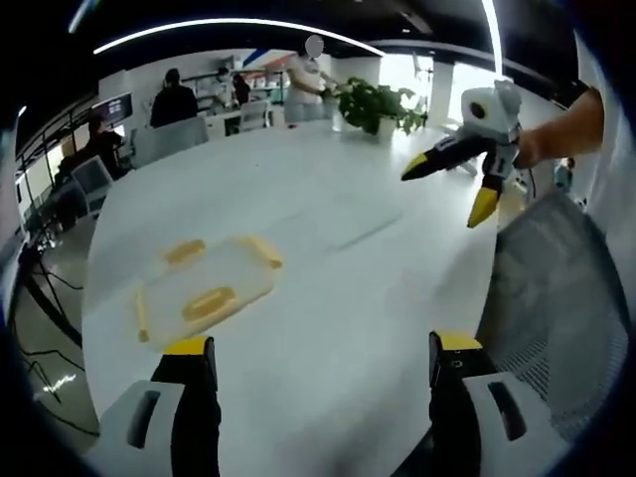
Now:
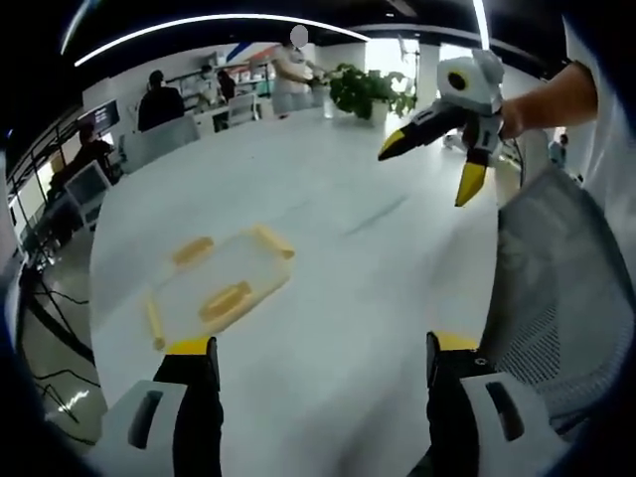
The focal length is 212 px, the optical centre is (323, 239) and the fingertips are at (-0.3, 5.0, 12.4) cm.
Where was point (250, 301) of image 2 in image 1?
[234, 305]
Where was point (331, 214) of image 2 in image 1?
[326, 227]
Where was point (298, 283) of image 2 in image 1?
[283, 293]
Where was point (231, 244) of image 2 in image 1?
[222, 250]
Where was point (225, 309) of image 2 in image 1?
[208, 311]
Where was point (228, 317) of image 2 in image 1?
[211, 318]
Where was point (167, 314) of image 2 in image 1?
[154, 309]
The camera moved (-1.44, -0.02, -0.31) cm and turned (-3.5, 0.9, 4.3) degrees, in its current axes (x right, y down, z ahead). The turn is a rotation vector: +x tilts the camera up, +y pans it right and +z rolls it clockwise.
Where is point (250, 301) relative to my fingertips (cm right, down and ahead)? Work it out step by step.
In image 1: (234, 305)
Lens distortion: too large to triangulate
Depth by eye ≈ 20.1 cm
Right of the camera ≈ -7.4 cm
Down from the camera ≈ 6.3 cm
Offset = (right, down, depth) - fingertips = (-7.4, 6.3, 20.1) - (-0.3, 5.0, 12.4) = (-7.1, 1.3, 7.7) cm
If I closed now, would that point be between the fingertips? no
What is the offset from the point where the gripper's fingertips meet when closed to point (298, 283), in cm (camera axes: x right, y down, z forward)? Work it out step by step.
In image 1: (283, 293)
Lens distortion: small
Corrected for the turn = (283, 293) rotated by (3.5, -0.9, -4.3) degrees = (284, 282)
Shift in x = 284 - 298 = -14 px
Pixels from centre = 284 - 323 = -39 px
Depth = (focal length × move right - pixels from centre × move ahead) / shift = (212 × (-1.44) - (-39) × (-0.31)) / (-14) = (-305.28 - 12.09) / (-14) = -317.37 / (-14) = 22.7 cm
Right of the camera = (x - centre x) × depth / focal length = (298 - 323) × 22.7 / 212 = -2.7 cm
Down from the camera = (y - centre y) × depth / focal length = (283 - 239) × 22.7 / 212 = 4.7 cm
Offset = (right, down, depth) - fingertips = (-2.7, 4.7, 22.7) - (-0.3, 5.0, 12.4) = (-2.4, -0.3, 10.3) cm
If I closed now, would that point be between the fingertips? no
